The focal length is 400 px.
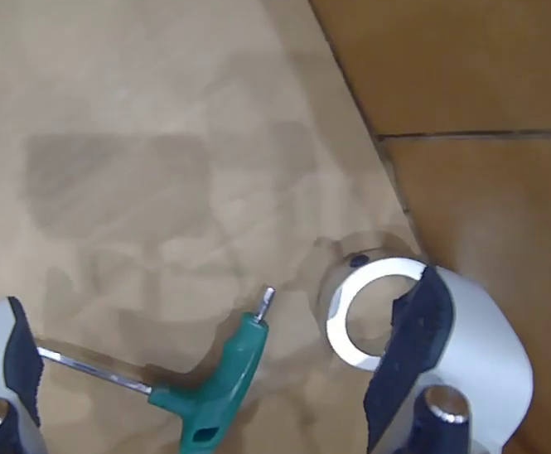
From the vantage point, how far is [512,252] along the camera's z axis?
5.16 inches

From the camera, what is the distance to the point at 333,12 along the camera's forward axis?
0.147m

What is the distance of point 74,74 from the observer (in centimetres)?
14.0

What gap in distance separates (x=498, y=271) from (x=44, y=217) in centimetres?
16.8

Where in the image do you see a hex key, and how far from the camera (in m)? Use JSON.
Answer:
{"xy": [217, 396], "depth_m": 0.161}

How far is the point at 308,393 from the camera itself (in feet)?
0.605

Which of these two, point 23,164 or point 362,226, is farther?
point 362,226

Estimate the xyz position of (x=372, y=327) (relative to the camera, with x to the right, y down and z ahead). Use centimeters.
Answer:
(4.3, 4.6, 18.2)

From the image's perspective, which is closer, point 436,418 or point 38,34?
point 436,418

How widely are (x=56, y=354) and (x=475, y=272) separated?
0.174m

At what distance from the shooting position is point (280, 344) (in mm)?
176

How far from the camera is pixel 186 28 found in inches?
5.68

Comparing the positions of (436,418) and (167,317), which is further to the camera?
(167,317)

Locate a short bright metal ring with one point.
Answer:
(338,321)

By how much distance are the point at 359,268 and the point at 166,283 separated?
0.079 meters

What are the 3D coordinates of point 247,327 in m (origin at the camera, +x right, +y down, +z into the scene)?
(-0.012, 0.042, 0.162)

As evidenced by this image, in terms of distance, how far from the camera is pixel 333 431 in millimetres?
192

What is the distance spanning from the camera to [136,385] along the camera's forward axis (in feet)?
0.542

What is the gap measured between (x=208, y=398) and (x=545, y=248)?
0.432ft
